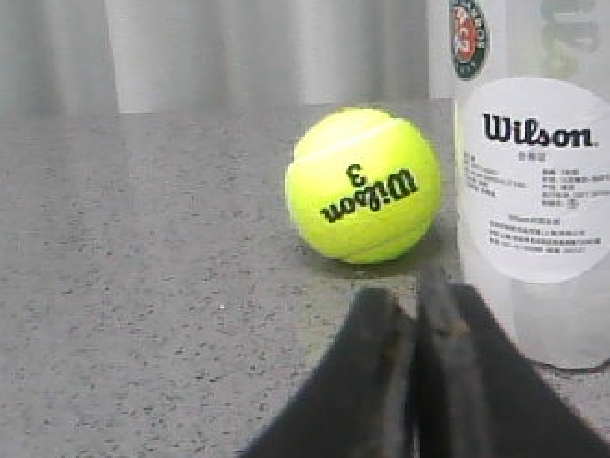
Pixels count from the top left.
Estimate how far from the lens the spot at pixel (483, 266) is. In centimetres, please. 31 cm
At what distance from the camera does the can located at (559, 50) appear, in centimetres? 27 cm
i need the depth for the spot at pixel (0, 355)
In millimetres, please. 365 mm
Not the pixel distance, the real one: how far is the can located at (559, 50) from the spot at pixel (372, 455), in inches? 8 in
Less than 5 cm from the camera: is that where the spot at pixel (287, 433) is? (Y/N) N
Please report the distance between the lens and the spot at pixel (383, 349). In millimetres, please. 103 mm
